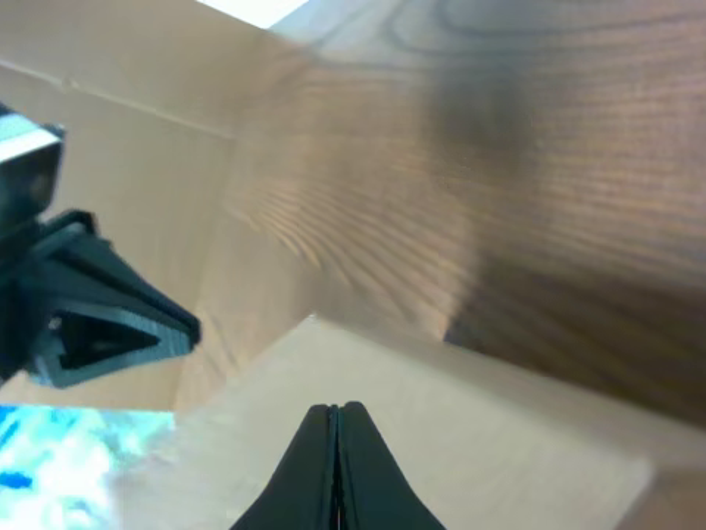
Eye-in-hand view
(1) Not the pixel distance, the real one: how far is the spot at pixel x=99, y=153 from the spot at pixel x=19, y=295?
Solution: Estimated: 75.6 cm.
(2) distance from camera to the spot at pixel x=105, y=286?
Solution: Somewhere near 21.0 cm.
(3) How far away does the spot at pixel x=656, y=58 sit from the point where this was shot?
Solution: 22.7 cm from the camera.
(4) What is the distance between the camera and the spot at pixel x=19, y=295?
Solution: Estimated at 19.4 cm.
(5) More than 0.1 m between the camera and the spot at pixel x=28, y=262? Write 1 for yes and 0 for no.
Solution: 1
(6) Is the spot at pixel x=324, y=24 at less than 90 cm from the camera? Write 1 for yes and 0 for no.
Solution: 1
